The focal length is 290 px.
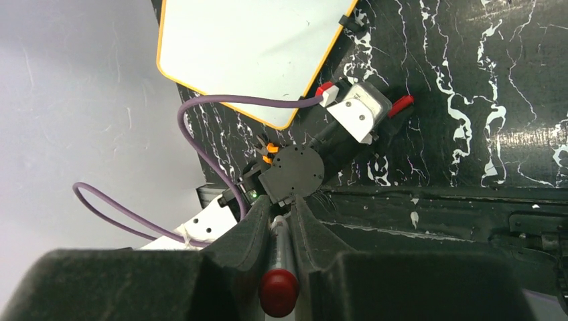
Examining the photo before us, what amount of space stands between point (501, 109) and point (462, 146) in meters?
0.065

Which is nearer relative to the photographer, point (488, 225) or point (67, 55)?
point (488, 225)

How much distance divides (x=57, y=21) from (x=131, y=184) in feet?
1.449

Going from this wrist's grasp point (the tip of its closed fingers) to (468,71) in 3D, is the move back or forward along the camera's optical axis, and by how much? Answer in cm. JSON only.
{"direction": "forward", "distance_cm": 22.1}

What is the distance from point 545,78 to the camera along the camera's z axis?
32.5 centimetres

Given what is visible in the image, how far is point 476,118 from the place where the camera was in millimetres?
380

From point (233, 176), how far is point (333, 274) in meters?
0.788

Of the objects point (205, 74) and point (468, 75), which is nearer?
point (468, 75)

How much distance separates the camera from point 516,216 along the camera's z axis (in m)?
0.379

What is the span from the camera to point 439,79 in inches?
15.59

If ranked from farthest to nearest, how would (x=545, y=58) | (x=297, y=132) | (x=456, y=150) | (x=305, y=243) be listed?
(x=297, y=132)
(x=456, y=150)
(x=545, y=58)
(x=305, y=243)

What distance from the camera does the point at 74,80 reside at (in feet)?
2.380

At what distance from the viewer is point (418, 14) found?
38.9 cm

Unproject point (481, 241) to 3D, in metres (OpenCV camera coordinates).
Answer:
(0.289, 0.114, 0.422)

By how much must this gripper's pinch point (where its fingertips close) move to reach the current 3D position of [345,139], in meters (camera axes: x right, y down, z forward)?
(0.076, -0.049, 0.206)

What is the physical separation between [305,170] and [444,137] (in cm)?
23.3

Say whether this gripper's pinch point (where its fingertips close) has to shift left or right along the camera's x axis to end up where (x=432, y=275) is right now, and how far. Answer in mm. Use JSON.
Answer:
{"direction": "right", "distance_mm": 18}

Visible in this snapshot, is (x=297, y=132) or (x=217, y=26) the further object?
(x=297, y=132)

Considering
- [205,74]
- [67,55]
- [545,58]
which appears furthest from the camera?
[67,55]

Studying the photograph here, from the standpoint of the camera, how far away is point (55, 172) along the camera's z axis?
0.697 m

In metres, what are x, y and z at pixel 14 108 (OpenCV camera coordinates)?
(-0.608, -0.124, 0.646)

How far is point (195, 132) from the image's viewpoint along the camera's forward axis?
871 mm

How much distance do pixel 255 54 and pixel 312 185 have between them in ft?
0.939

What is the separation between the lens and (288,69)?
50.0 cm

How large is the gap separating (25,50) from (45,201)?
0.353m

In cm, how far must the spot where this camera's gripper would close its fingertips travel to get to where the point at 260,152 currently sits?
53.4

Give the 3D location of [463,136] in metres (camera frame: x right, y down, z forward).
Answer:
(0.246, -0.037, 0.397)
